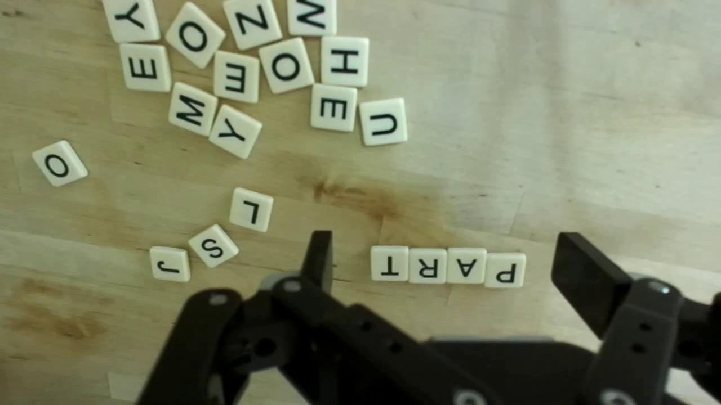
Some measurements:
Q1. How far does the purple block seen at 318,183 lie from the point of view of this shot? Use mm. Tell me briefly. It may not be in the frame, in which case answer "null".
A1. null

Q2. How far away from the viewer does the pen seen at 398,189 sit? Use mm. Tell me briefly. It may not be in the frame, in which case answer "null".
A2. null

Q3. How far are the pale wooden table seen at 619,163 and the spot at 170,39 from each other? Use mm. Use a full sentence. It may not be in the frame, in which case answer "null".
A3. The distance separating the pale wooden table seen at 619,163 and the spot at 170,39 is roughly 197 mm.

